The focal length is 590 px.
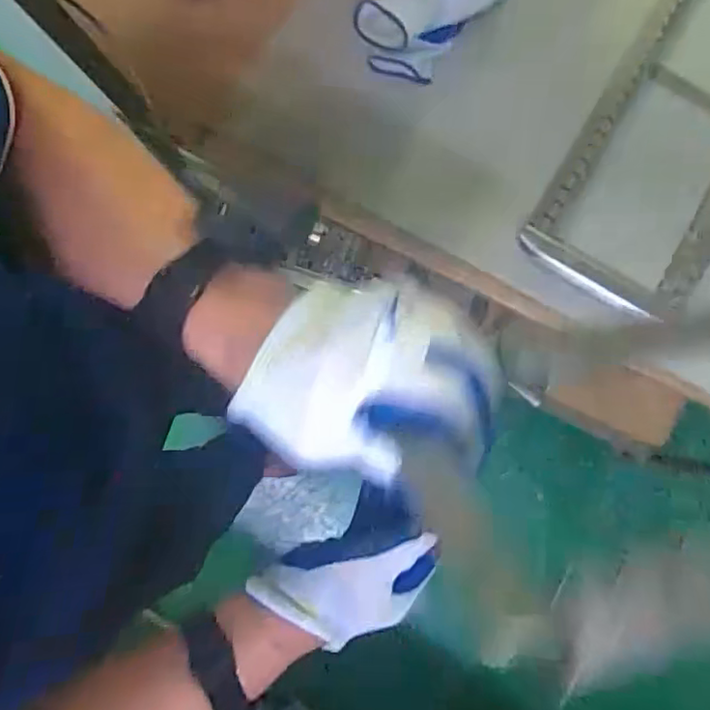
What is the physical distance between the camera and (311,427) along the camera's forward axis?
268mm

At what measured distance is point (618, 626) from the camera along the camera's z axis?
3.552ft

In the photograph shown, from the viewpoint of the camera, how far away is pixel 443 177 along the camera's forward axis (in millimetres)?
612

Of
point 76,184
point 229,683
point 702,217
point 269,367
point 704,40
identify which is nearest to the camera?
point 269,367

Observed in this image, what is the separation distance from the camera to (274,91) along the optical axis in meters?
0.604

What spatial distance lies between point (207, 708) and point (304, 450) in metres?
0.240

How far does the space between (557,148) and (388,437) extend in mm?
452

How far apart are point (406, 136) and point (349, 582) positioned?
42.6 centimetres

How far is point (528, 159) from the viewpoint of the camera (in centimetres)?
58.9

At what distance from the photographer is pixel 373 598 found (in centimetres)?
45.2

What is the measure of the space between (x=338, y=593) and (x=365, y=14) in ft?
1.763

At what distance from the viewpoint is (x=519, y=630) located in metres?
1.084

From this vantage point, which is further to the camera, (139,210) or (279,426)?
(139,210)

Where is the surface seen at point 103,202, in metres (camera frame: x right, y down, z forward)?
(-0.139, -0.086, 0.325)

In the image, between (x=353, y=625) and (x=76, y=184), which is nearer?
(x=76, y=184)

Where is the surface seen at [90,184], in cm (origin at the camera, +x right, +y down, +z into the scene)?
(-14.5, -9.5, 32.2)

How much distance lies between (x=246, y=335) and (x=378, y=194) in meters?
0.342

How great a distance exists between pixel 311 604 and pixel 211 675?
2.98 inches

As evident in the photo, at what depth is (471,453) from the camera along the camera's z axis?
243mm

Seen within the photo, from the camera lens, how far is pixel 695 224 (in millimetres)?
583

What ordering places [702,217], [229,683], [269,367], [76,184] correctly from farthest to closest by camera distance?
[702,217] > [229,683] > [76,184] > [269,367]

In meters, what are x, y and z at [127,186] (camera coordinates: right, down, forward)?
(-0.128, -0.095, 0.328)
